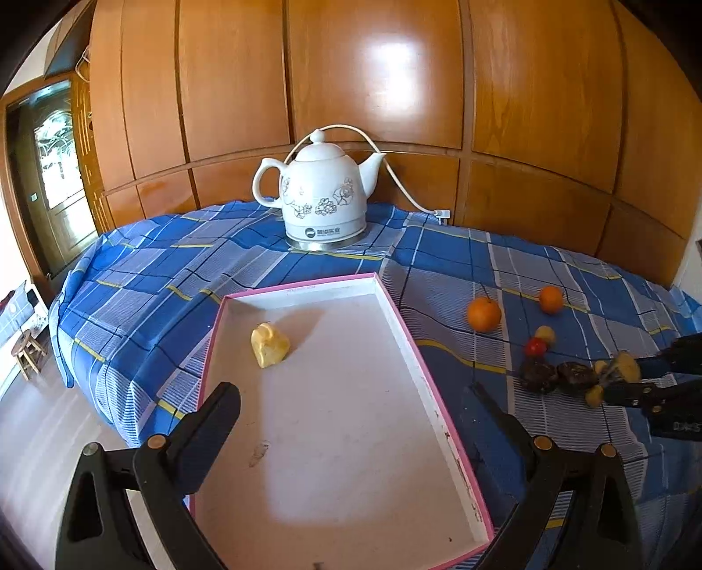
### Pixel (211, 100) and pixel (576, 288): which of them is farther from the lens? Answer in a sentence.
Of pixel (211, 100) and pixel (576, 288), the more remote from the camera is pixel (211, 100).

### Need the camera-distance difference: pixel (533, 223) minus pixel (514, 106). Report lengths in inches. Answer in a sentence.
The extra depth of pixel (533, 223) over pixel (514, 106) is 5.3 inches.

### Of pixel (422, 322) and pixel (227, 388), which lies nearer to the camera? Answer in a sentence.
Weighing pixel (422, 322) against pixel (227, 388) for camera distance, the nearer is pixel (227, 388).

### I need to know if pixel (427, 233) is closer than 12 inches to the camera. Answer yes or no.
No

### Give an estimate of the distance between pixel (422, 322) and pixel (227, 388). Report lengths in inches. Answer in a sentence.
Between pixel (422, 322) and pixel (227, 388), the distance is 8.6 inches.

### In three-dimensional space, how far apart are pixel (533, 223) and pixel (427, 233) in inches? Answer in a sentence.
Pixel (533, 223) and pixel (427, 233) are 10.4 inches apart.

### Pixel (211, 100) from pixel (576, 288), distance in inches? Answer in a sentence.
The real-world distance between pixel (211, 100) and pixel (576, 288) is approximately 36.8 inches.

